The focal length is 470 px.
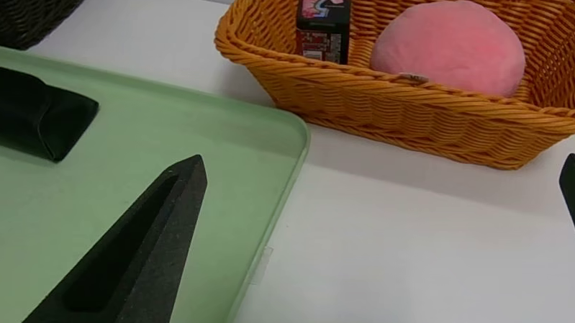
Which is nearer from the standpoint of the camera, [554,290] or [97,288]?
[97,288]

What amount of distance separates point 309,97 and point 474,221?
15.9 cm

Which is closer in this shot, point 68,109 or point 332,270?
point 332,270

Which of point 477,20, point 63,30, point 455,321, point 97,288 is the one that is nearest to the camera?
point 97,288

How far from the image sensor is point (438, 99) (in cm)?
30.5

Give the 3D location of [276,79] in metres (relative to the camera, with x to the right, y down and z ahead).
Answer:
(-0.007, -0.062, 0.364)

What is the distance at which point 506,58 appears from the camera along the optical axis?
33.1 centimetres

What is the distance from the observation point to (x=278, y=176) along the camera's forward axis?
373 mm

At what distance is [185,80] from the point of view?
1.516ft

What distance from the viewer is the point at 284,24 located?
0.451 m

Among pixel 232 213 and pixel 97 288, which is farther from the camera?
pixel 232 213

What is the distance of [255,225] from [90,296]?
0.843 ft

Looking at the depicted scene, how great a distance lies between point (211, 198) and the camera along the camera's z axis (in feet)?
1.178

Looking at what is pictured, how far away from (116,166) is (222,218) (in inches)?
3.98

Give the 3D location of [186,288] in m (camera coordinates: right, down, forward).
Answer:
(-0.065, 0.083, 0.309)

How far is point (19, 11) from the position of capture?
0.467 meters

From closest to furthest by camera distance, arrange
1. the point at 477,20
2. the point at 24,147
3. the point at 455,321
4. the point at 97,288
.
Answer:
the point at 97,288 → the point at 455,321 → the point at 477,20 → the point at 24,147

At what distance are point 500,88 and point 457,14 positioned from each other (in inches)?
2.61

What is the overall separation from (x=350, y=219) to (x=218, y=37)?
164mm

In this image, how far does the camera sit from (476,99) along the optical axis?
0.300m

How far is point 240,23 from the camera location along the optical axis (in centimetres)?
37.3

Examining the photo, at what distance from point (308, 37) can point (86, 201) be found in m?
0.205

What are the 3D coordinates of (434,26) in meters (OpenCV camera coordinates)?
(0.108, -0.099, 0.341)
